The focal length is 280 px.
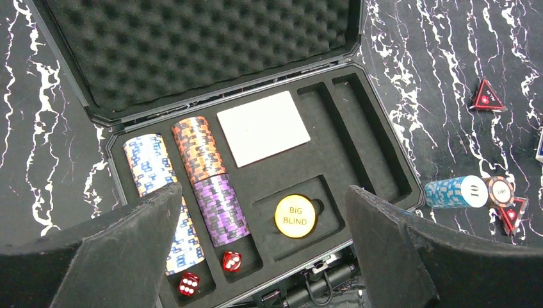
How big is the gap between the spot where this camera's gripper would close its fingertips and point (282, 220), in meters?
0.177

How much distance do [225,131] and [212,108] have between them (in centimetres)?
3.1

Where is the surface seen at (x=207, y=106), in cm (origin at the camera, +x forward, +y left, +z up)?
(31.3, 6.6, 5.7)

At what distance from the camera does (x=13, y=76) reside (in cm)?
32.5

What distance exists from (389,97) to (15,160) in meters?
0.497

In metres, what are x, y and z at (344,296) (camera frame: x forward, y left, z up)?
(0.352, -0.099, -0.179)

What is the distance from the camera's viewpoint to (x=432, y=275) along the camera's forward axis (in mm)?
71

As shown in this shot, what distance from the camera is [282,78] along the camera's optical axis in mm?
343

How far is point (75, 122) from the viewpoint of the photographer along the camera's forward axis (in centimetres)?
32.8

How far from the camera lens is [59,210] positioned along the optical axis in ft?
0.998

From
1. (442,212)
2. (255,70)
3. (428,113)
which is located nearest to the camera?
(255,70)

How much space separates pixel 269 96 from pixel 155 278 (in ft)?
0.806

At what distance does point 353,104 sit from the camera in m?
0.377

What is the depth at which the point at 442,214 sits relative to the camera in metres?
0.404

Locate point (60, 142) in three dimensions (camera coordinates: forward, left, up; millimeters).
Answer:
(320, 241, 17)

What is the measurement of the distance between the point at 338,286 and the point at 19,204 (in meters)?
0.377

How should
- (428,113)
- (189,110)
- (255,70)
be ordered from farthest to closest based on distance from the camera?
(428,113)
(255,70)
(189,110)

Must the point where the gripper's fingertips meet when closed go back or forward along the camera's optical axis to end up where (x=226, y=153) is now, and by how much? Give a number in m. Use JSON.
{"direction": "forward", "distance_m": 0.153}

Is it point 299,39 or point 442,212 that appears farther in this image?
point 442,212

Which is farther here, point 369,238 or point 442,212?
point 442,212

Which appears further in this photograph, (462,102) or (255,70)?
(462,102)

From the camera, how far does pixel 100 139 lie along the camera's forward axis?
1.081 feet

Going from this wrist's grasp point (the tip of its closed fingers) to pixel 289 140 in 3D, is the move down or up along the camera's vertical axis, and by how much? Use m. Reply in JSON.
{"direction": "up", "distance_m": 0.036}

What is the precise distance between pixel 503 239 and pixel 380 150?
0.835 ft

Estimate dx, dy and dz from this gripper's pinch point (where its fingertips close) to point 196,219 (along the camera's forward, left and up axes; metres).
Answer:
(0.132, 0.068, -0.046)

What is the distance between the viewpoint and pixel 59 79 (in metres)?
0.334

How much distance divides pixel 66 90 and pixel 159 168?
0.176 metres
